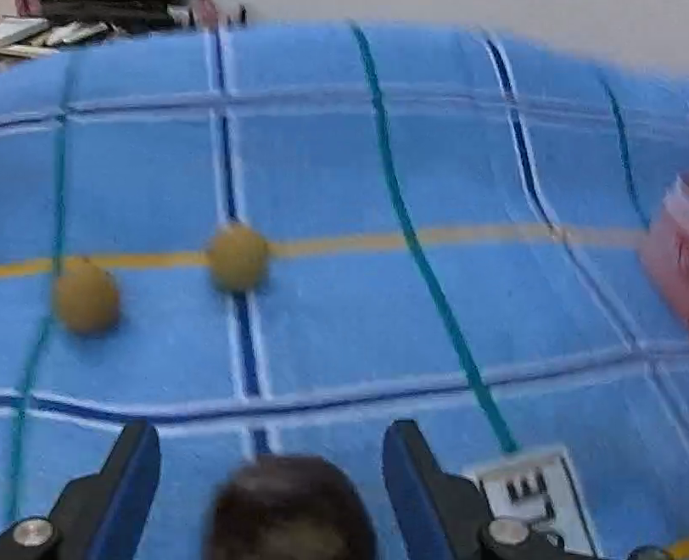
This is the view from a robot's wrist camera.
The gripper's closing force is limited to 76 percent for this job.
The blue checked cloth @ (538, 315) — depth? Roughly is fine.
Answer: The blue checked cloth @ (538, 315) sits about 21cm away.
Next: the white printed label @ (534, 497) or the spot at (547, 32), which is closer to the camera?
Answer: The white printed label @ (534, 497) is in front.
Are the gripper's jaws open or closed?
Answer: The gripper's jaws are open.
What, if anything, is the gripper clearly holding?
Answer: Nothing clearly held; a dark brown round object is between its jaws
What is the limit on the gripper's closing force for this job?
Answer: The closing force is limited to 76 percent.
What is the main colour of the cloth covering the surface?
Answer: Light blue
